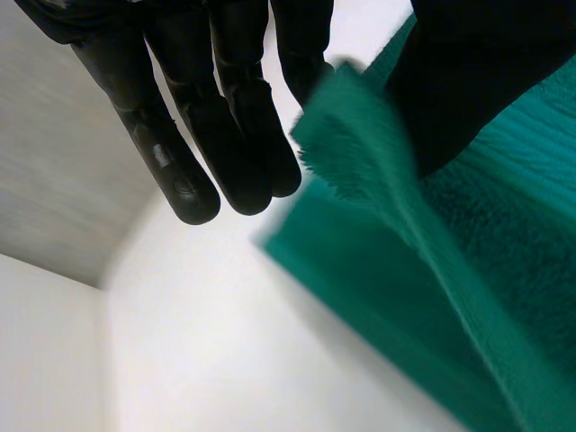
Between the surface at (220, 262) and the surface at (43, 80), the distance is 15.6 in.
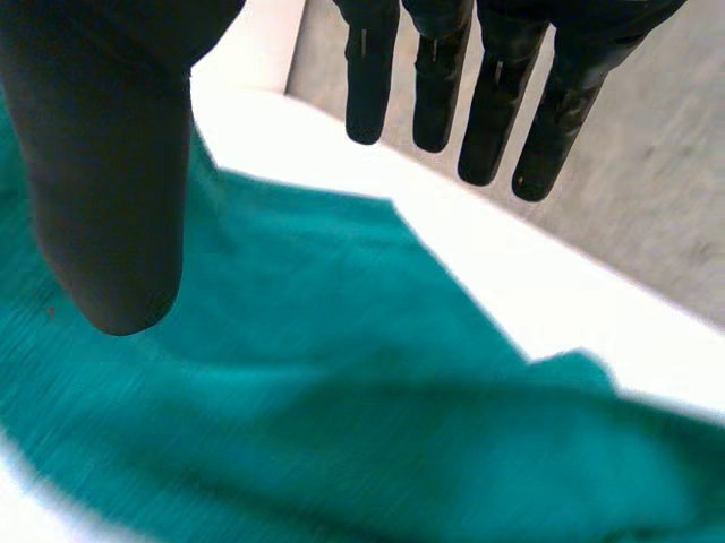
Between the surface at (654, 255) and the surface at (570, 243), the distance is 4.0 in.
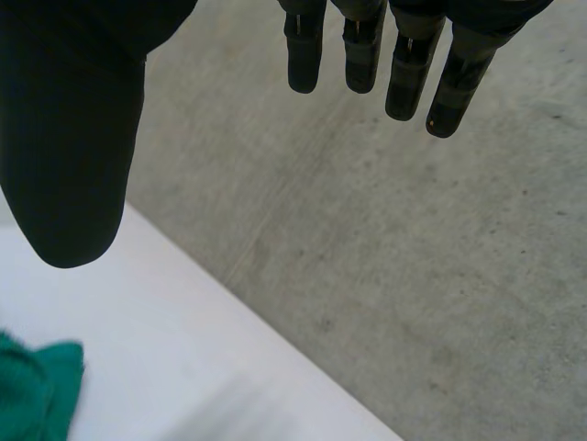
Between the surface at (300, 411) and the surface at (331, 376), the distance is 5.7 in.
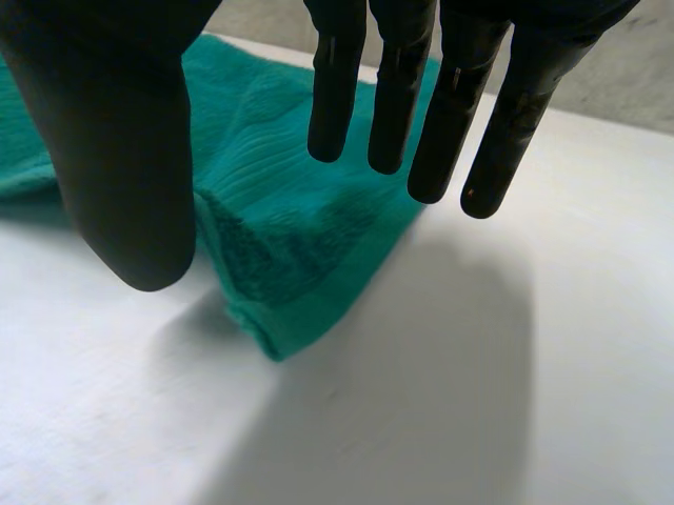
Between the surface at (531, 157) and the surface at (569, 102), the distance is 8.4 in.
